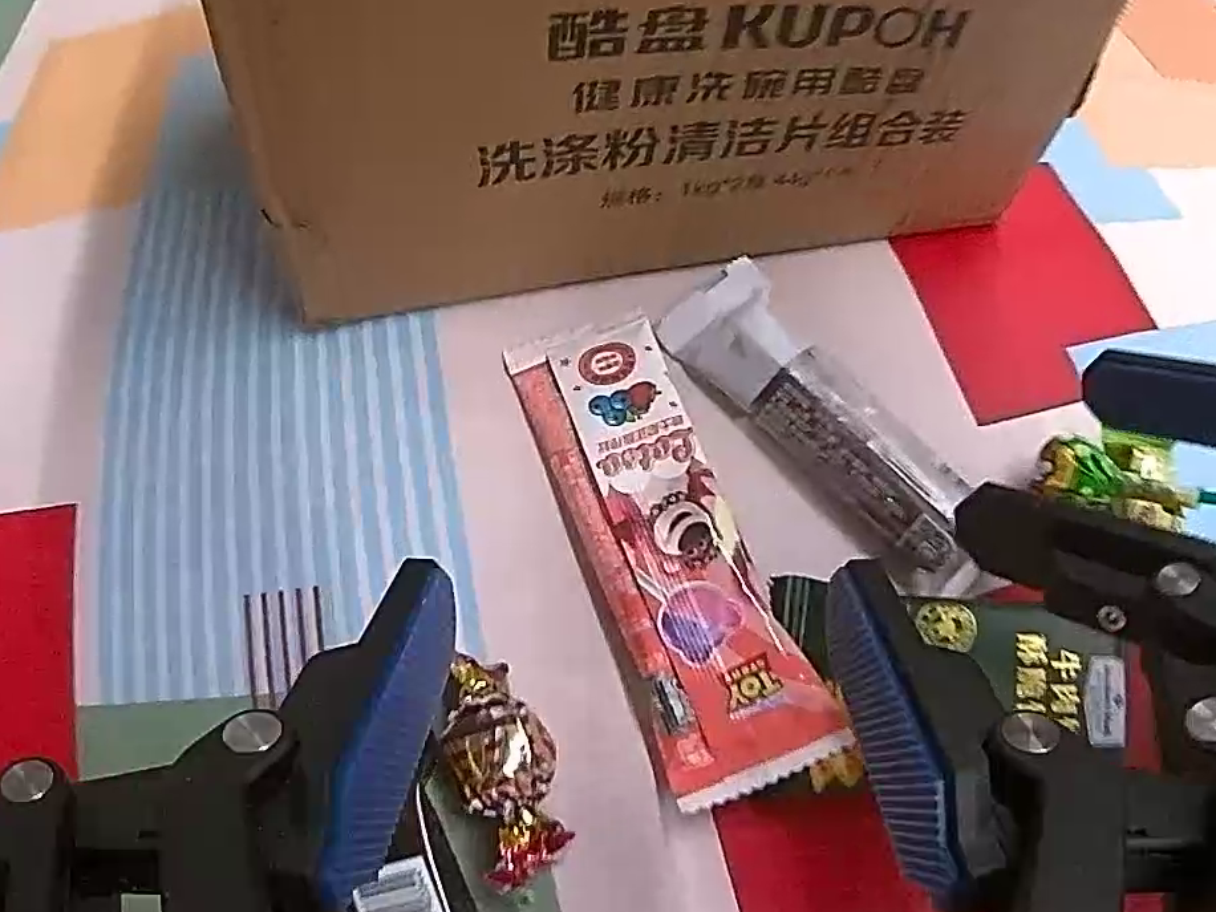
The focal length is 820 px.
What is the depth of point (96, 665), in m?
0.159
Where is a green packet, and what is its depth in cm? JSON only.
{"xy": [1036, 661], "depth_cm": 15.8}
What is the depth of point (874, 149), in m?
0.213
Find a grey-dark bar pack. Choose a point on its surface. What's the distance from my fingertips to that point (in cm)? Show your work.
Where the fingertips would meet: pixel (639, 582), depth ~ 13.1 cm
Grey-dark bar pack: pixel (823, 422), depth ~ 20.2 cm
Forward = object depth - fingertip depth = 20.2 - 13.1 = 7.1 cm
Right of the fingertips ~ 4.6 cm
Down from the fingertips ~ -2.1 cm
Straight-line distance = sqrt(forward**2 + right**2 + down**2) = sqrt(7.1**2 + 4.6**2 + (-2.1)**2) = 8.7 cm
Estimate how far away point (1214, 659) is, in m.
0.088
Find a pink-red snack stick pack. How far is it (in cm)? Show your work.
Position in the image: (671, 568)
Opposite edges: (594, 588), (739, 530)
Span in the image = sqrt((739 - 594)**2 + (588 - 530)**2) = 156 px
Real span ~ 3.5 cm
Distance = focal length * real span / span in the image = 820 * 3.5 / 156 = 18.4 cm
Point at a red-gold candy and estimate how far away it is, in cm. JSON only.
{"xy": [498, 754], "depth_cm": 14.8}
